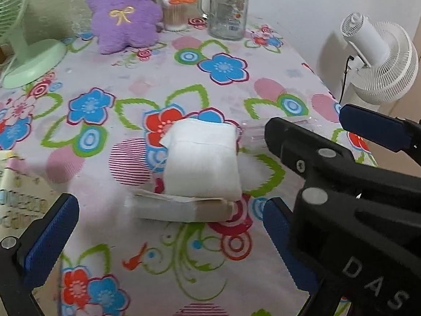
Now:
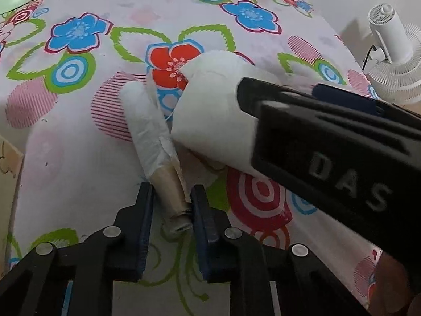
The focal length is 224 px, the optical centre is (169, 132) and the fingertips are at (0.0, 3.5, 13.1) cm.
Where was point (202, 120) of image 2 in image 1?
[180, 175]
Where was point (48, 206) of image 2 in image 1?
[88, 232]
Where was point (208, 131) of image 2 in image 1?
[186, 181]
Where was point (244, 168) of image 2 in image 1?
[215, 199]
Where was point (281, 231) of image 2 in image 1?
[244, 234]
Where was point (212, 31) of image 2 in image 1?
[191, 92]
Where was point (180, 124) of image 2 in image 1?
[167, 179]
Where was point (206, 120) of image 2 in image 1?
[183, 174]
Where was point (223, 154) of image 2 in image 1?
[199, 194]
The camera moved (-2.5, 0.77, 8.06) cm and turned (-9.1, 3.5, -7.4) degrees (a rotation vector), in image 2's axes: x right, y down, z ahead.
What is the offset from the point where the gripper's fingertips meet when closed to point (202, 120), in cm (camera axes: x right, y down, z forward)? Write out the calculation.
Same point in image 1: (180, 175)
Lens distortion: small
Corrected for the turn = (180, 175) rotated by (9.1, -3.5, 7.4) degrees = (163, 139)
Shift in x = 163 - 202 = -39 px
Pixels from centre = 163 - 169 = -6 px
Depth = (focal length * move right - pixels from centre * move ahead) / shift = (224 * (-2.5) - (-6) * 8.06) / (-39) = (-560 - (-48.36)) / (-39) = -511.64 / (-39) = 13.1 cm
Right of the camera = (x - centre x) * depth / focal length = (202 - 169) * 13.1 / 224 = 1.9 cm
Down from the camera = (y - centre y) * depth / focal length = (120 - 132) * 13.1 / 224 = -0.7 cm
From the fingertips = (right, down, depth) - fingertips = (1.9, -0.7, 13.1) - (0.0, 3.5, 13.1) = (1.9, -4.2, 0.0) cm
If I closed now, would that point be between the fingertips? no
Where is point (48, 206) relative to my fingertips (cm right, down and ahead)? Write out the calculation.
Same point in image 1: (88, 232)
Lens distortion: too large to triangulate
Depth by eye: about 12.3 cm
Right of the camera: about -7.7 cm
Down from the camera: about 4.8 cm
From the fingertips = (right, down, depth) - fingertips = (-7.7, 4.8, 12.3) - (0.0, 3.5, 13.1) = (-7.7, 1.3, -0.8) cm
If I closed now, would that point be between the fingertips? no
